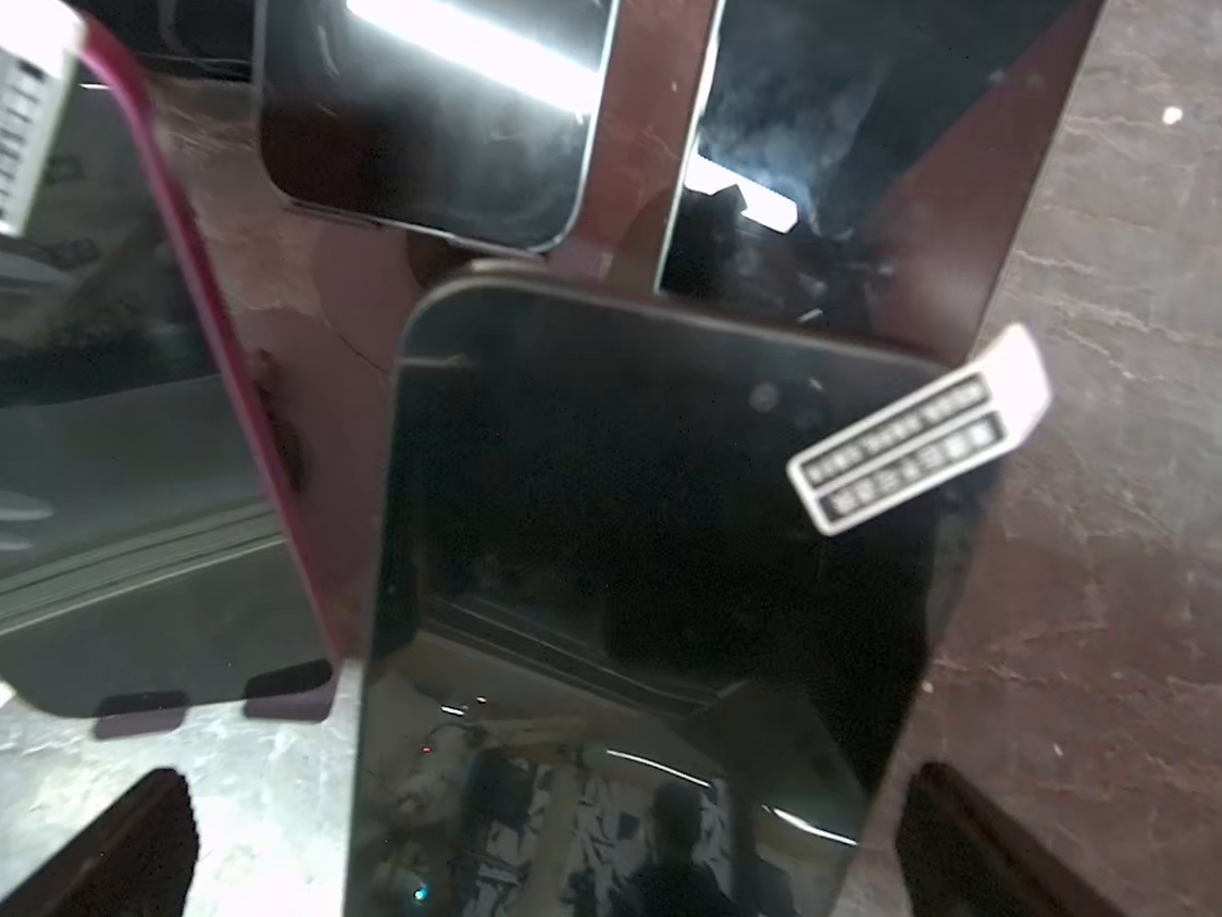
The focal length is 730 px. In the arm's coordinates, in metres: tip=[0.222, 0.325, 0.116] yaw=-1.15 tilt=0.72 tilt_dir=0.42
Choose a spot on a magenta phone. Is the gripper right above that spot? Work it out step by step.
Magenta phone: pixel (3, 397)
Going straight down, the gripper lands at: (531, 786)
Error right in the image ≈ -0.078 m
Error up in the image ≈ 0.053 m
Image right, in the arm's axes = (cos(yaw), sin(yaw)) = (cos(-1.15), sin(-1.15)) = (0.408, -0.913)
Image up, in the arm's axes = (-sin(yaw), cos(yaw)) = (0.913, 0.408)
Move = error right · image right + error up · image up = -0.078 · (0.408, -0.913) + 0.053 · (0.913, 0.408) = (0.017, 0.093) m
Goal = tip + move = (0.222, 0.325) + (0.017, 0.093) = (0.239, 0.418) m
Distance to move = √(0.017² + 0.093²) = 0.095 m
Lined up (within 0.02 m)? 0.095 ≥ 0.02, so no
